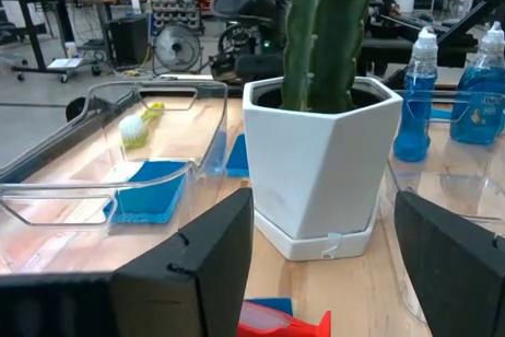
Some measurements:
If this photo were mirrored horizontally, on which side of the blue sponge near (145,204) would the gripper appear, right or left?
Left
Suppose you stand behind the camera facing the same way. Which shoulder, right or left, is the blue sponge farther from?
Right
